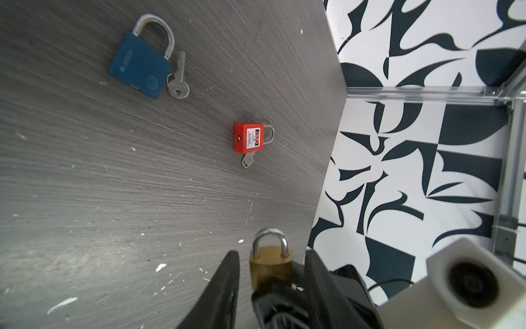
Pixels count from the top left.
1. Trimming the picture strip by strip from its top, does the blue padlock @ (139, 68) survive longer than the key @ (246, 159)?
no
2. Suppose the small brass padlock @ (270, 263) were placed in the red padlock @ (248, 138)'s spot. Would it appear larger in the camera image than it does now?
no
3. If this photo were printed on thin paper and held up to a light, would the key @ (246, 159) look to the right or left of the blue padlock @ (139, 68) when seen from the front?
right
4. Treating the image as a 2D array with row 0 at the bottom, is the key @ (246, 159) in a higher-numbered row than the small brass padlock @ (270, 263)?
yes
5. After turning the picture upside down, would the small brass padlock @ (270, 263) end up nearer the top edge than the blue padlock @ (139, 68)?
yes
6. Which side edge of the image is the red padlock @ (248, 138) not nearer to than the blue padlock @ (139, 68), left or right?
left
